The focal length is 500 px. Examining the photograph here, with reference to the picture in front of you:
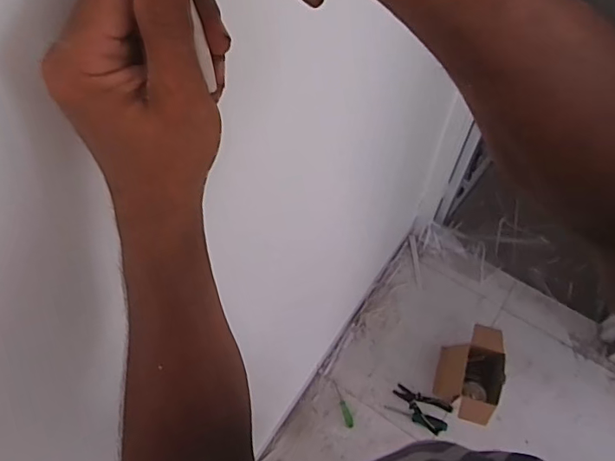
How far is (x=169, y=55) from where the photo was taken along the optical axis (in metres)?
0.22

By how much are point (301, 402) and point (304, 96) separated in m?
0.89

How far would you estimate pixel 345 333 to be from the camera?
157.2 centimetres

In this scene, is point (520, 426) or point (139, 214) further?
point (520, 426)

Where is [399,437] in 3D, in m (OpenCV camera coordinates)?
(0.262, 0.587, 1.435)

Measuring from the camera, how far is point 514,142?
0.23 metres

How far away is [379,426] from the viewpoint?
1463mm

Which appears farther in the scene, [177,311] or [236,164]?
[236,164]

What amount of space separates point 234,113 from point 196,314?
117.6 centimetres

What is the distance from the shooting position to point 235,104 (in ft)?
4.61

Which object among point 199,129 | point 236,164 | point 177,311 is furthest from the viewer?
point 236,164

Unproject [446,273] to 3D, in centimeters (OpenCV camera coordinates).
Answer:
(45.7, 14.1, 166.0)

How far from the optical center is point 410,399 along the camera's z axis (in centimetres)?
146.7

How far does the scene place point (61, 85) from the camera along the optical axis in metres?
0.21

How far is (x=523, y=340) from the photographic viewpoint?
1.61 metres

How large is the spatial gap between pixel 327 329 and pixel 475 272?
0.53 metres

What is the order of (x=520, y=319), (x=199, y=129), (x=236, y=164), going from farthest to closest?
1. (x=520, y=319)
2. (x=236, y=164)
3. (x=199, y=129)

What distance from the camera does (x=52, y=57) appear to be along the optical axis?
0.21 meters

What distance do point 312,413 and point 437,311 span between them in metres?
0.50

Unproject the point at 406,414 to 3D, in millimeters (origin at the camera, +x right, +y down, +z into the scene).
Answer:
(285, 530, 1452)

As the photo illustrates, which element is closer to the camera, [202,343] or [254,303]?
[202,343]

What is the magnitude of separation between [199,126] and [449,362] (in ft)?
4.29

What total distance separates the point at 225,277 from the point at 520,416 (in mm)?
1021
